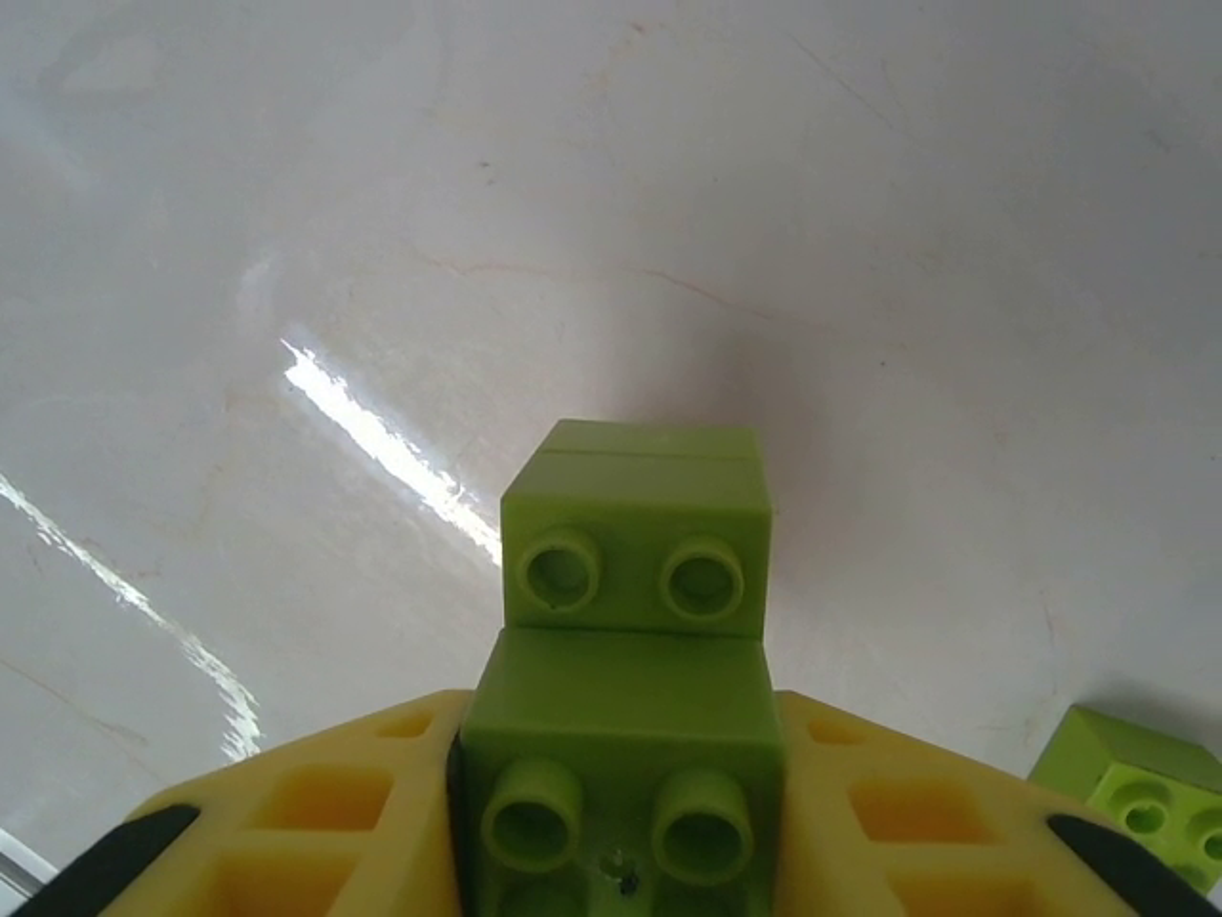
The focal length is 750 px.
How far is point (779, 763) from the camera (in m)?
0.073
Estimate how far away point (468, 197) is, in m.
0.150
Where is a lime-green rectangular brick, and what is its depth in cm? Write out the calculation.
Pixel: (617, 539)
Opposite edges: (503, 535), (768, 549)
Span in the image = sqrt((768 - 503)^2 + (549 - 535)^2) = 265 px
Actual span ≈ 3.1 cm
Depth = focal length * actual span / span in the image = 750 * 3.1 / 265 = 8.8 cm
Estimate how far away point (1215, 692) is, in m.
0.162
